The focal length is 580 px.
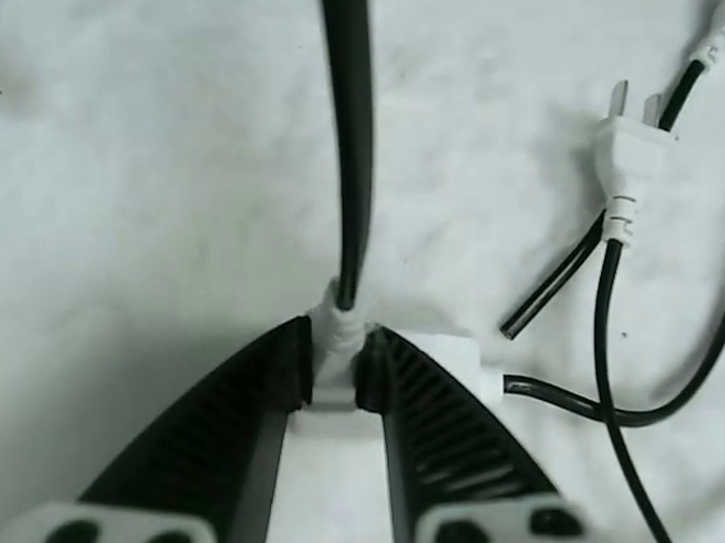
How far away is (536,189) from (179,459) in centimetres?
12.2

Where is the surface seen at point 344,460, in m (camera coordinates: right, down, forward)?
(-0.004, 0.047, 0.144)

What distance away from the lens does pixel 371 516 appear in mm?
142

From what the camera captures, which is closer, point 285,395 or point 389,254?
point 285,395

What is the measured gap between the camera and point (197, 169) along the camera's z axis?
158mm

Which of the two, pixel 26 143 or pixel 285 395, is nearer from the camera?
pixel 285 395

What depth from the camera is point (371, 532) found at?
141 mm

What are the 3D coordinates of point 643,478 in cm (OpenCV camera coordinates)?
(7.1, 5.3, 15.1)

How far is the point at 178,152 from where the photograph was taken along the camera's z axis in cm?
15.8

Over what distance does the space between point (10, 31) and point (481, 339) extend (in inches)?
6.21

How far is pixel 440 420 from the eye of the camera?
102 millimetres

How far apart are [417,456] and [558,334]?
0.079 metres

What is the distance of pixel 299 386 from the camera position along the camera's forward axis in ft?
0.398

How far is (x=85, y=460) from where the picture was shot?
0.136m

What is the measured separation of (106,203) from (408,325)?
0.086 meters

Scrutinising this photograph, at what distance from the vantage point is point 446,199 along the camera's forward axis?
16.4 centimetres

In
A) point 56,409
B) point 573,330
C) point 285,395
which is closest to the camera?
point 285,395
